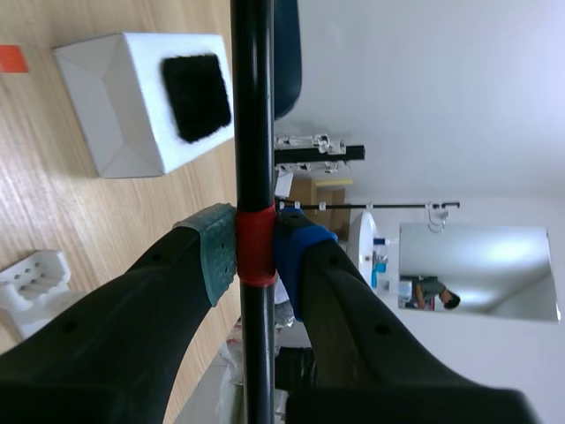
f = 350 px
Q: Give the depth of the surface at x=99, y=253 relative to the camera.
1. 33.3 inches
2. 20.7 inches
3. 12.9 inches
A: 3.
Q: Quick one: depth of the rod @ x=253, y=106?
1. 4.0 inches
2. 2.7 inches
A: 1.
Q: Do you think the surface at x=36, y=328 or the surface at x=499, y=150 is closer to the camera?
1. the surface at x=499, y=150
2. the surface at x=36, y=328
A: 2.
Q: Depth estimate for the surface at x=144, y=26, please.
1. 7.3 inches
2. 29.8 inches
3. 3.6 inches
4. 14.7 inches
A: 4.
